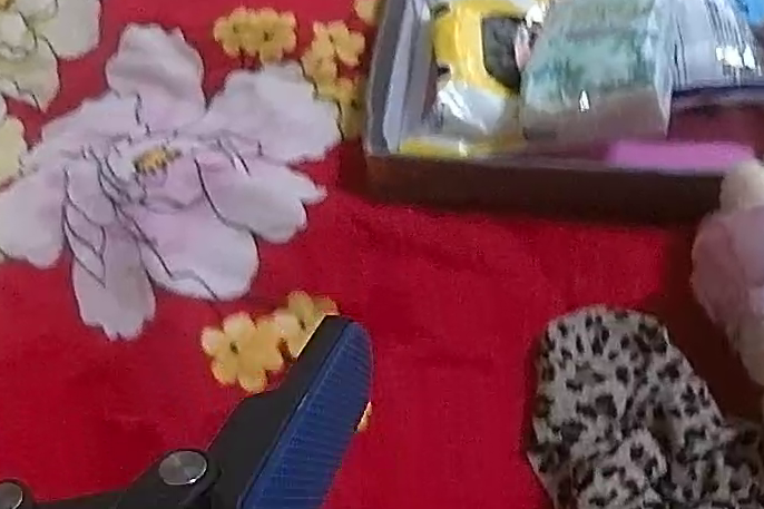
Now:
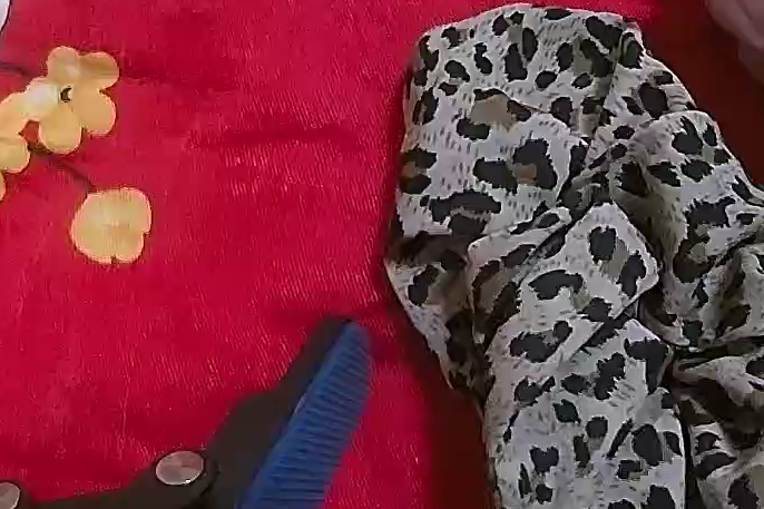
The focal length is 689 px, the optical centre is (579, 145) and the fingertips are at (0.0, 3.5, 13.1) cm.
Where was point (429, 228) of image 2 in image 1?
[551, 438]
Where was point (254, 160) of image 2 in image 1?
[436, 380]
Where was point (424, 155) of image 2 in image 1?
[548, 399]
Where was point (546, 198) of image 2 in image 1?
[611, 424]
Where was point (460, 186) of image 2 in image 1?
[567, 417]
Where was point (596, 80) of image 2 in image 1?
[641, 357]
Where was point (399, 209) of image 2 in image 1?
[535, 427]
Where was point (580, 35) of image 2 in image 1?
[634, 331]
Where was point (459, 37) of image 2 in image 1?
[566, 330]
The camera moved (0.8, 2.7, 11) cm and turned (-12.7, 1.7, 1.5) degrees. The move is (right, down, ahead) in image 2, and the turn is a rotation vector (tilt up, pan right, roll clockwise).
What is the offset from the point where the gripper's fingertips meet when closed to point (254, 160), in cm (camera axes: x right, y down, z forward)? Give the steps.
In image 1: (436, 380)
Lens distortion: significant, but it mostly cancels in the depth
With the camera's turn undone = (436, 380) rotated by (12.7, -1.7, -1.5) degrees = (426, 224)
Parallax in x = 426 - 254 = 172 px
Pixels from centre = 426 - 579 = -153 px
Depth = (focal length * move right - pixels from centre * move ahead) / parallax = (689 * 0.8 - (-153) * 11) / 172 = (551.2 - (-1683)) / 172 = 2234.2 / 172 = 13.0 cm
Right of the camera ≈ -6.7 cm
Down from the camera ≈ 0.3 cm
From the fingertips = (right, down, depth) - fingertips = (-6.7, 0.3, 13.0) - (0.0, 3.5, 13.1) = (-6.7, -3.2, -0.1) cm
Between the fingers? no
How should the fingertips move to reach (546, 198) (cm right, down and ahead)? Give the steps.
In image 1: (611, 424)
Lens distortion: too large to triangulate
Estimated depth ≈ 11.3 cm
Right of the camera = (x - centre x) * depth / focal length = (546 - 579) * 11.3 / 689 = -0.5 cm
Down from the camera = (y - centre y) * depth / focal length = (198 - 145) * 11.3 / 689 = 0.9 cm
From the fingertips = (right, down, depth) - fingertips = (-0.5, 0.9, 11.3) - (0.0, 3.5, 13.1) = (-0.5, -2.6, -1.8) cm
Between the fingers? no
